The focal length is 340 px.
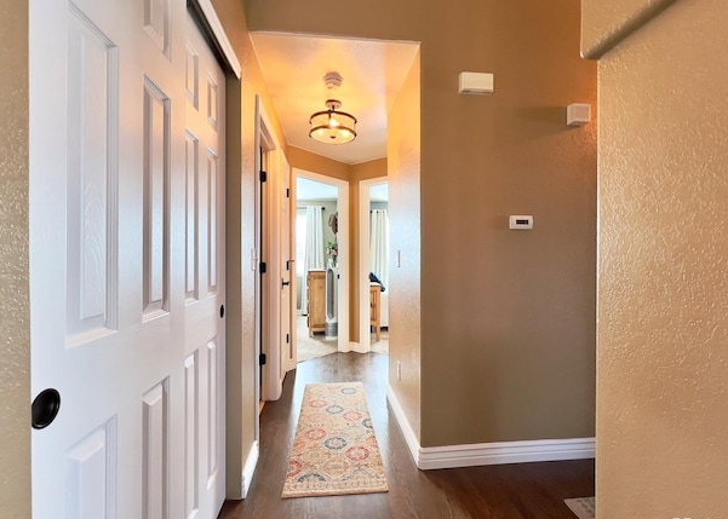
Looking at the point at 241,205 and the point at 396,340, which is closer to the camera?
the point at 241,205

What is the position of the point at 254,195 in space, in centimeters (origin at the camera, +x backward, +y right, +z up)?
(-196, -62, 37)

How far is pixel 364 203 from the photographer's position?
410cm

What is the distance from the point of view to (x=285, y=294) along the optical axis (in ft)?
10.7

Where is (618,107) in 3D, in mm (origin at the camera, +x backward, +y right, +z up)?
(-669, 494, 296)

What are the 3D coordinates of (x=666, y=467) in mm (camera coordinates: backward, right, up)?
(-563, 492, -338)

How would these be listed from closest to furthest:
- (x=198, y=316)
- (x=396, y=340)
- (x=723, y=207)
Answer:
1. (x=723, y=207)
2. (x=198, y=316)
3. (x=396, y=340)

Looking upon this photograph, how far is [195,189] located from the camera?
1268 mm

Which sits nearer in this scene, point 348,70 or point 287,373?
point 348,70

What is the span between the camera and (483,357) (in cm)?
198

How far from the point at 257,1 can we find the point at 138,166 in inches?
60.2

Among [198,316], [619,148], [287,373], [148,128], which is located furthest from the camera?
[287,373]

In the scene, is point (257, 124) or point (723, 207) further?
point (257, 124)

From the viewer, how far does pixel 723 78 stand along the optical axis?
18.8 inches

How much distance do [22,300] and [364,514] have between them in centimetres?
162

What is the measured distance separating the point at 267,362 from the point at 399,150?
77.6 inches

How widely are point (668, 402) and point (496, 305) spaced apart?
1.44 metres

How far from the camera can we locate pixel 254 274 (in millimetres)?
1972

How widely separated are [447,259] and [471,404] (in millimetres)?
842

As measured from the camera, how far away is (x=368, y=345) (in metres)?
4.26

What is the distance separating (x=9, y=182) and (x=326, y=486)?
1808 millimetres

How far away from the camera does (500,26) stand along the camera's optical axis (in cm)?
196

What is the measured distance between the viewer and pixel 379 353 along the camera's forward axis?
419cm
